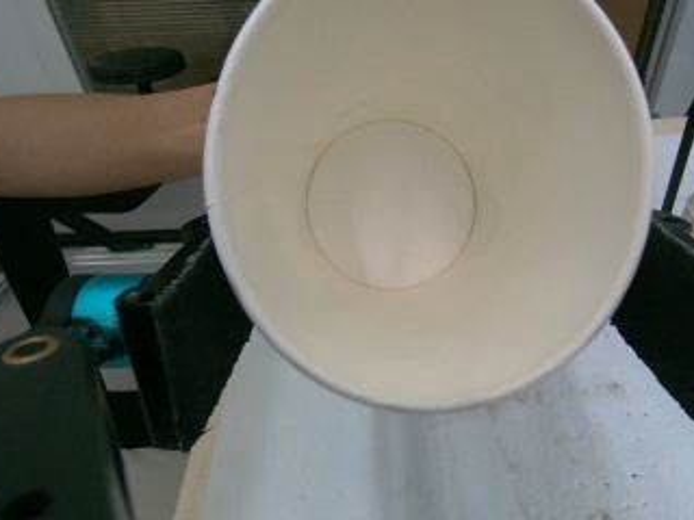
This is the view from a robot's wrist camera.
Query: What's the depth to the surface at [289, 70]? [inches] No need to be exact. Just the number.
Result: 3
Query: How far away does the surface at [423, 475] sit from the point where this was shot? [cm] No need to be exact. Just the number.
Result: 21
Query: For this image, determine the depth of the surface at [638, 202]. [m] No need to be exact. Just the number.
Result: 0.07
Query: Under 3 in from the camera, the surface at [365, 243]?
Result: no
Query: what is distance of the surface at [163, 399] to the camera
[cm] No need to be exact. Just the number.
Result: 7
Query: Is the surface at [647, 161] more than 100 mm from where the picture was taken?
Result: no
